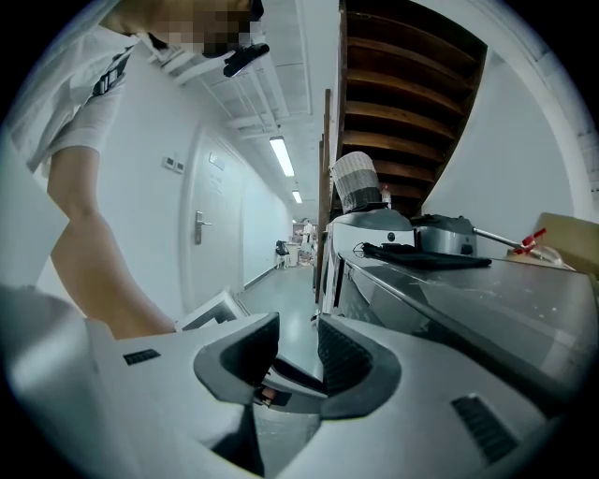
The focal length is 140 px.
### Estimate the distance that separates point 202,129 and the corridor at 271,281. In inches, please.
About 108.8 in.

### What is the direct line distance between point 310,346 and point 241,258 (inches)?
My estimate is 65.0 in.

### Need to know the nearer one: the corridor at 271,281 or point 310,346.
The nearer one is point 310,346.

